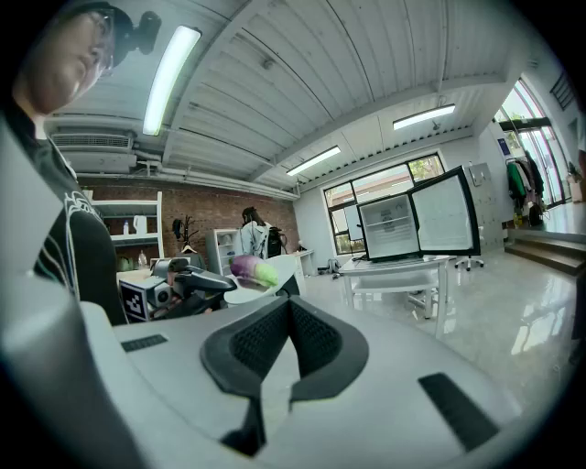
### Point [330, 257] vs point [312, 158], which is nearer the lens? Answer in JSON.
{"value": "point [312, 158]"}

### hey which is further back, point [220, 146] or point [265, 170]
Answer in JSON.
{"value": "point [265, 170]"}

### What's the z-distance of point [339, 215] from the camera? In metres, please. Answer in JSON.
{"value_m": 4.2}

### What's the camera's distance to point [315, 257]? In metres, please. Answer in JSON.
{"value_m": 4.4}

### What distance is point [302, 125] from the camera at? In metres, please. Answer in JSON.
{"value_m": 2.0}

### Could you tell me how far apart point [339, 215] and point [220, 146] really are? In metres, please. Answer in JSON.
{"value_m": 3.6}

